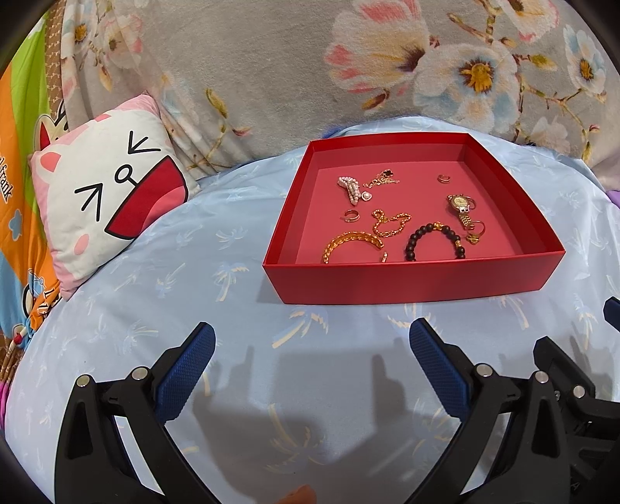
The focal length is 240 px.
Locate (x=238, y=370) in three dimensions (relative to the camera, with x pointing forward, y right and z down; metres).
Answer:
(0.149, -0.051, 0.085)

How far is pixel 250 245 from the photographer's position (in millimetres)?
268

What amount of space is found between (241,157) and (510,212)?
1.557ft

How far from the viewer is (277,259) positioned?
0.184 m

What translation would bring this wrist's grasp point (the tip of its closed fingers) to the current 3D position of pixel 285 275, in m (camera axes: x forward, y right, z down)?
(0.033, -0.017, -0.019)

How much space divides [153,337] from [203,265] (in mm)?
104

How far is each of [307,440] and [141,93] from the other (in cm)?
70.9

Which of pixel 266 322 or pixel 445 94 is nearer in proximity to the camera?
pixel 266 322

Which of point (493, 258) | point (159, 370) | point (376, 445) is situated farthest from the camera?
point (493, 258)

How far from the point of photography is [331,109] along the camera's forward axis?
0.367m

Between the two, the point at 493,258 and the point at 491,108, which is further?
the point at 491,108

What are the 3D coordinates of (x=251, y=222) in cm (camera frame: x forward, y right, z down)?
(30.4, -7.7, -3.8)

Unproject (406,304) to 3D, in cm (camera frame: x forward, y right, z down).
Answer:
(16.8, 7.3, 4.0)

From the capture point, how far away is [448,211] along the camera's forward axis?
0.229m

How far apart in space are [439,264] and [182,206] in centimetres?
37.7

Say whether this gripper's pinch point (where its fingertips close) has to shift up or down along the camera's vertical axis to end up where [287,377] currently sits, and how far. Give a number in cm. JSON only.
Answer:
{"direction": "down", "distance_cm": 4.8}

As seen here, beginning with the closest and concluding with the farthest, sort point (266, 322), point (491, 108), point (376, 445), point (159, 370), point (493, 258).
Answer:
1. point (159, 370)
2. point (376, 445)
3. point (493, 258)
4. point (266, 322)
5. point (491, 108)

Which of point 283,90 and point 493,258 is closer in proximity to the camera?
point 493,258

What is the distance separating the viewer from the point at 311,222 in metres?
0.263

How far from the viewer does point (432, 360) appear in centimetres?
7.8

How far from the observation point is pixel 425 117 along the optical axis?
1.090 ft

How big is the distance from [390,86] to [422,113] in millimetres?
77

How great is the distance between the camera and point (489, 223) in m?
0.203

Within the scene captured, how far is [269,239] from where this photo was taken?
27.0cm

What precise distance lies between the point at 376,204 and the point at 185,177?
37.7 centimetres

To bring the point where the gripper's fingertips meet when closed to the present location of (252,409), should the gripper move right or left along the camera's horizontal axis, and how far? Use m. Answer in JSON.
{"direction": "left", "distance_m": 0.037}

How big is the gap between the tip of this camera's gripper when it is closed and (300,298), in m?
0.052
